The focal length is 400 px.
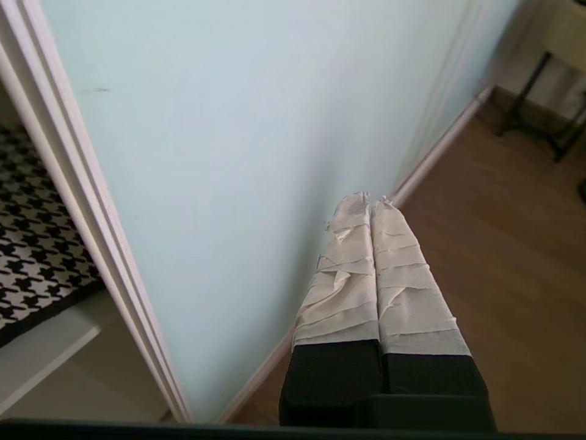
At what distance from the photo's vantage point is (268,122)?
38.4 cm

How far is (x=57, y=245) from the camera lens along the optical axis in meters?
0.479

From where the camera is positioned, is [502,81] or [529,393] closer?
[529,393]

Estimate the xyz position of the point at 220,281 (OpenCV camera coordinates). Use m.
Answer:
(-0.086, 0.072, 0.478)

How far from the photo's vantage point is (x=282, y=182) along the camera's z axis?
48.2cm

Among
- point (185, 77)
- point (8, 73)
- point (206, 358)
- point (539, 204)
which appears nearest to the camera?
point (8, 73)

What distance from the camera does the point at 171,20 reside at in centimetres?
24.2

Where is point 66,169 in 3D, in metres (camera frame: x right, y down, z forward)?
(-0.130, -0.029, 0.241)

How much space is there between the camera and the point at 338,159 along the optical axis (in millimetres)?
615

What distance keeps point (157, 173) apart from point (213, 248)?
0.142 m

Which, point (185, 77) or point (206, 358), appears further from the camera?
point (206, 358)

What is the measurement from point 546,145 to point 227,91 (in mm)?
2231

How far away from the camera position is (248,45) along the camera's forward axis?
0.307 metres

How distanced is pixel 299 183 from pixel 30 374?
1.230 feet

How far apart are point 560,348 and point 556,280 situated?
0.973ft

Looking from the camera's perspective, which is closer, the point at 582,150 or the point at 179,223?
the point at 179,223

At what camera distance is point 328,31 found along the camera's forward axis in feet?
1.278

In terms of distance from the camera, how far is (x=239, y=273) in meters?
0.520

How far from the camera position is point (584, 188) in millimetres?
1885

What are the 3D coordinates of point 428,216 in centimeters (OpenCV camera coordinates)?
(52.5, -1.5, 151.7)

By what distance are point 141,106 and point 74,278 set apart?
31.1 centimetres

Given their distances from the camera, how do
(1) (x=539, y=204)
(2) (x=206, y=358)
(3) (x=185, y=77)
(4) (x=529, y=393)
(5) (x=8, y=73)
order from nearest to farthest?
1. (5) (x=8, y=73)
2. (3) (x=185, y=77)
3. (2) (x=206, y=358)
4. (4) (x=529, y=393)
5. (1) (x=539, y=204)

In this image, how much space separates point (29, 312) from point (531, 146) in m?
2.212
